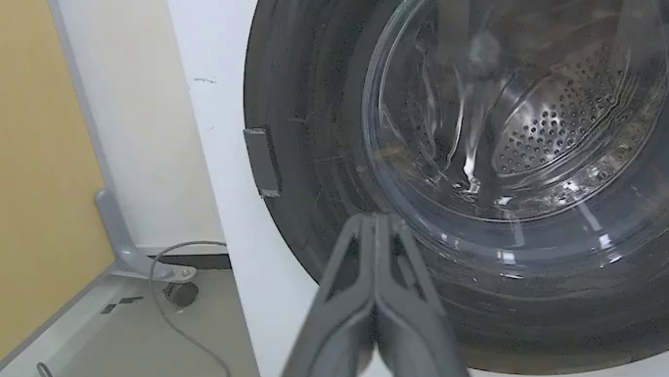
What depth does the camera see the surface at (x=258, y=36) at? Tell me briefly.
The camera is separated from the surface at (x=258, y=36) by 38 cm.
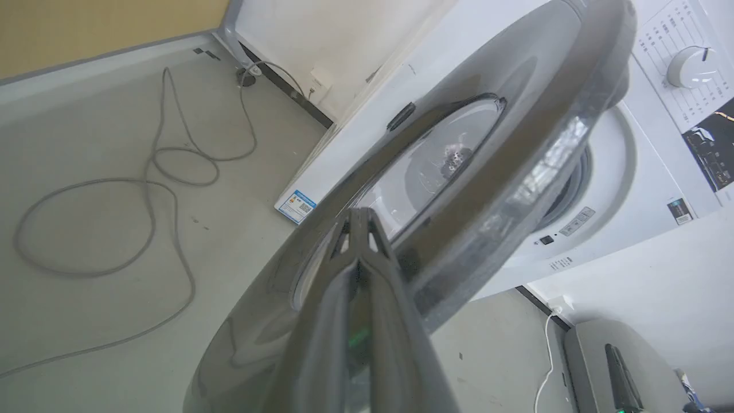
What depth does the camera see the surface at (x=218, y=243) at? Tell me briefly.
The camera is separated from the surface at (x=218, y=243) by 65 cm.
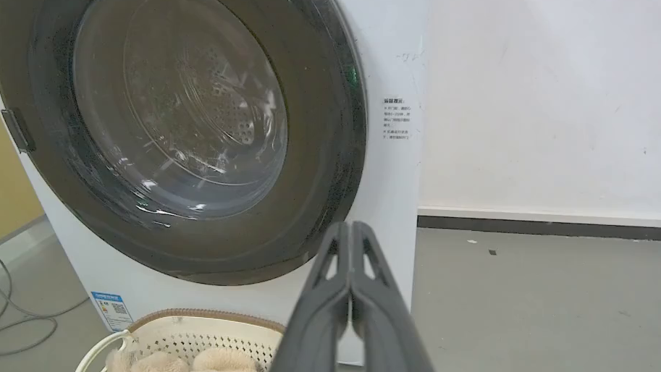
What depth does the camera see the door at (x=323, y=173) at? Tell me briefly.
The camera is separated from the door at (x=323, y=173) by 41 cm.
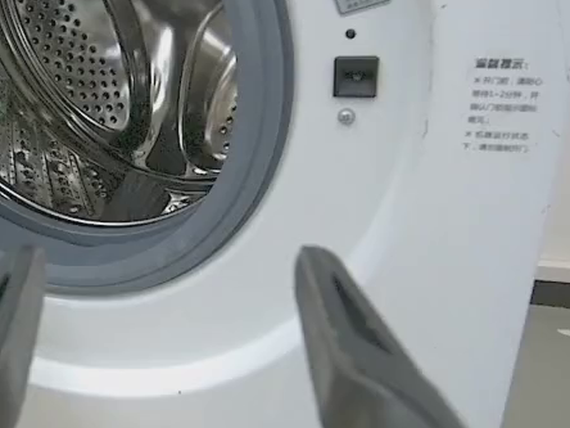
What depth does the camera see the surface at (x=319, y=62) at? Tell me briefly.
The camera is separated from the surface at (x=319, y=62) by 34 cm.
